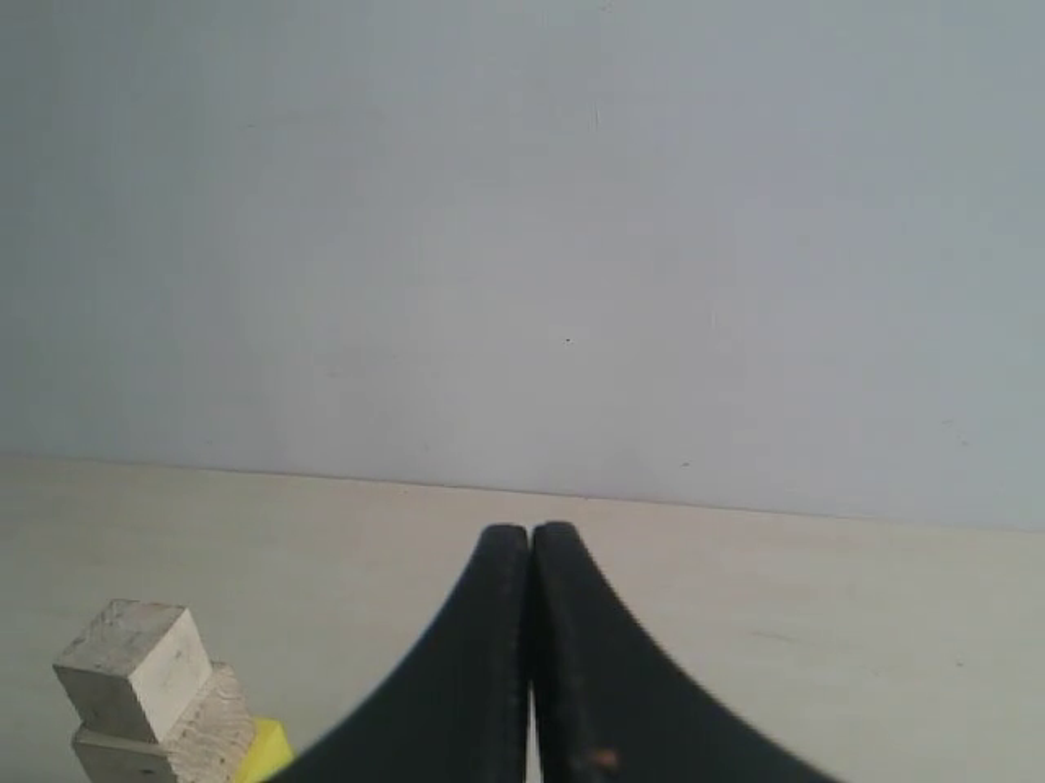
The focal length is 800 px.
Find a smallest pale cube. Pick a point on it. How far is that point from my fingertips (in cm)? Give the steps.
Where the fingertips would meet: pixel (531, 583), depth: about 12.0 cm
Smallest pale cube: pixel (136, 667), depth: about 32.8 cm
Forward = object depth - fingertip depth = 32.8 - 12.0 = 20.8 cm
Right of the fingertips: about -15.7 cm
Down from the fingertips: about 9.2 cm
Total distance = sqrt(forward^2 + right^2 + down^2) = sqrt(20.8^2 + (-15.7)^2 + 9.2^2) = 27.6 cm
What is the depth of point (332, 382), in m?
0.763
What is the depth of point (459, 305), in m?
0.678
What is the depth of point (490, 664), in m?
0.078
